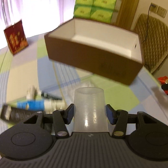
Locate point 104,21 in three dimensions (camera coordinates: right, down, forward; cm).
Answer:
(10.3, -33.6, 42.8)

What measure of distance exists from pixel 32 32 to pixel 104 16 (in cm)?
115.0

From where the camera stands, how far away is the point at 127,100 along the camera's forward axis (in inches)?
11.04

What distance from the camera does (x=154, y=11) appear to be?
0.467 metres

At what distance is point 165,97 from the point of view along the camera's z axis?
28.8 centimetres

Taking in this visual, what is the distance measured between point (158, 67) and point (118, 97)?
2.313ft

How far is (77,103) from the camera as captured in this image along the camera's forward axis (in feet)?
0.449

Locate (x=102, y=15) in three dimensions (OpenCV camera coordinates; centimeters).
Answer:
(9.2, -36.7, 41.3)

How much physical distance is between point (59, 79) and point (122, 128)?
27.9 centimetres

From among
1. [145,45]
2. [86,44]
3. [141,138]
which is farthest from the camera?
[145,45]

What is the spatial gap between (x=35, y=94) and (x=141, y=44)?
41.4cm

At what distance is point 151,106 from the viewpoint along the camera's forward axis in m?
0.267

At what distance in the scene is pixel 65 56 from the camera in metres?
0.321

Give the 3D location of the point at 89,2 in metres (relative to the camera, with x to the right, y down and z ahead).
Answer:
(0.023, -0.454, 0.398)

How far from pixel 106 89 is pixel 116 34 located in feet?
0.934

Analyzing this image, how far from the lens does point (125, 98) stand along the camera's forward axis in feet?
0.937

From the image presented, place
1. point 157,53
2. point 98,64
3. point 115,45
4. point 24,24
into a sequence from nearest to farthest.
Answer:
point 98,64
point 115,45
point 157,53
point 24,24

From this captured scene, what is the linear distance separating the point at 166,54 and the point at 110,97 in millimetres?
641

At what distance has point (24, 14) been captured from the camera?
82.0 centimetres

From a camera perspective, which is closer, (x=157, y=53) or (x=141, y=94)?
(x=141, y=94)

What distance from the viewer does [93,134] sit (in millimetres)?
61

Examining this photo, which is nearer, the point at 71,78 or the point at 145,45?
the point at 71,78

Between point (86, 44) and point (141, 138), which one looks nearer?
point (141, 138)
